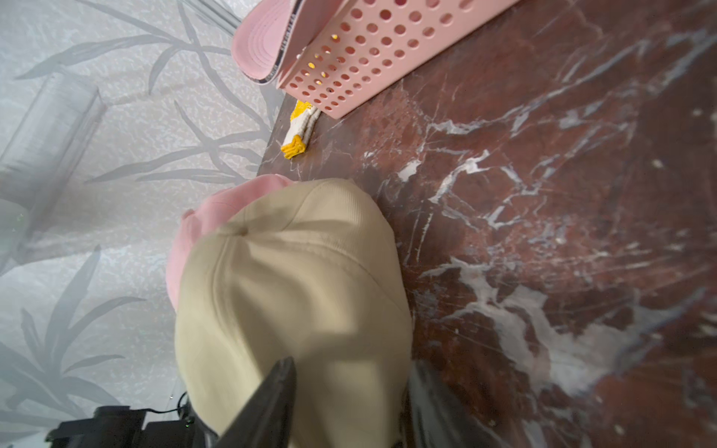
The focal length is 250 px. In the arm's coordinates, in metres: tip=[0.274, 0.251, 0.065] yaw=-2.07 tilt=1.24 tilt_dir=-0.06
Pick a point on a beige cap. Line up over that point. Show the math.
Beige cap: pixel (292, 286)
Spot straight below the gripper: (362, 370)
Error right in the image ≈ -0.015 m
Error up in the image ≈ 0.030 m
Image right, in the arm's axes = (cos(yaw), sin(yaw)) = (cos(-2.07), sin(-2.07)) = (-0.479, -0.878)
Image up, in the arm's axes = (-sin(yaw), cos(yaw)) = (0.878, -0.479)
Move = error right × image right + error up × image up = -0.015 × (-0.479, -0.878) + 0.030 × (0.878, -0.479) = (0.034, -0.001) m
New position = tip + move = (0.274, 0.251) + (0.034, -0.001) = (0.308, 0.250) m
Length of the move = √(0.034² + (-0.001)²) = 0.034 m
Lined up to begin with (within 0.02 m)? 0.034 ≥ 0.02, so no
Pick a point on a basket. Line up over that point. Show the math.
Basket: pixel (379, 38)
Spot straight below the gripper: (362, 370)
Error right in the image ≈ 0.023 m
Error up in the image ≈ 0.222 m
Image right, in the arm's axes = (cos(yaw), sin(yaw)) = (cos(-2.07), sin(-2.07)) = (-0.479, -0.878)
Image up, in the arm's axes = (-sin(yaw), cos(yaw)) = (0.878, -0.479)
Move = error right × image right + error up × image up = 0.023 × (-0.479, -0.878) + 0.222 × (0.878, -0.479) = (0.184, -0.127) m
New position = tip + move = (0.274, 0.251) + (0.184, -0.127) = (0.458, 0.124) m
Length of the move = √(0.184² + (-0.127)²) = 0.224 m
Lined up to begin with (within 0.02 m)? 0.224 ≥ 0.02, so no
